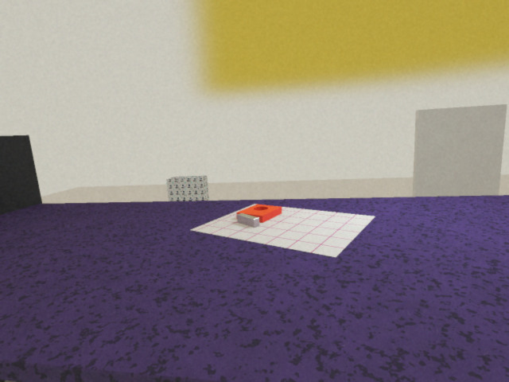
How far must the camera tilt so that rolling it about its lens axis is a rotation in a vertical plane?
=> Around 11 deg
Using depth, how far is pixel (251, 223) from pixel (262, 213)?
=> Around 7 cm
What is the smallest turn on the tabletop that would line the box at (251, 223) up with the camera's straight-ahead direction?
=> Around 39 deg
